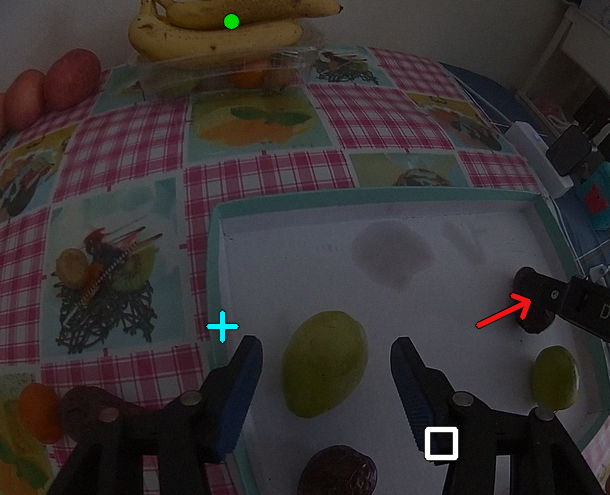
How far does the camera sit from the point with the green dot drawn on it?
0.220 m
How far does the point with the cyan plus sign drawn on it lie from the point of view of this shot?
0.134 m
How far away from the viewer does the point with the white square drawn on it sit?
0.057 m
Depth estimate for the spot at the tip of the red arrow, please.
0.157 m
